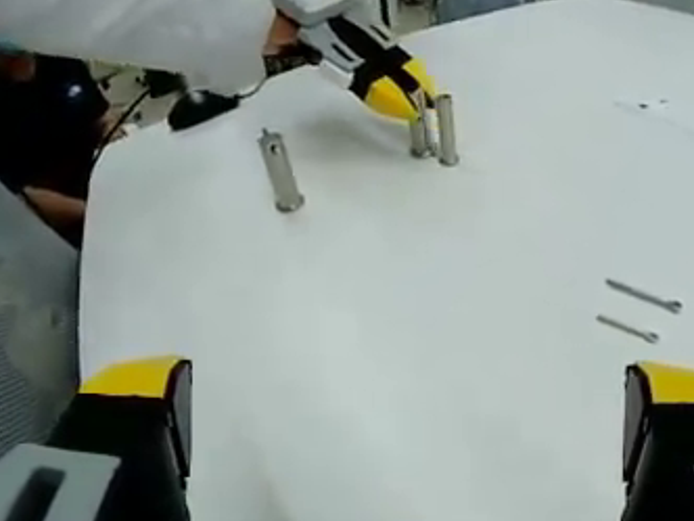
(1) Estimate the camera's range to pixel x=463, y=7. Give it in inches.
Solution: 73.9 inches
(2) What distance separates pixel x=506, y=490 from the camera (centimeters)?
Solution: 17.1 centimeters
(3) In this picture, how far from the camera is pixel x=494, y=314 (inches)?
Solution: 9.7 inches
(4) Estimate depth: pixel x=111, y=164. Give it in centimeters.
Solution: 53.4 centimeters
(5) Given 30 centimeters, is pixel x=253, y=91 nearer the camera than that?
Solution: no
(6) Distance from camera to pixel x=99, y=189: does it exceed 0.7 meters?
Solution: no
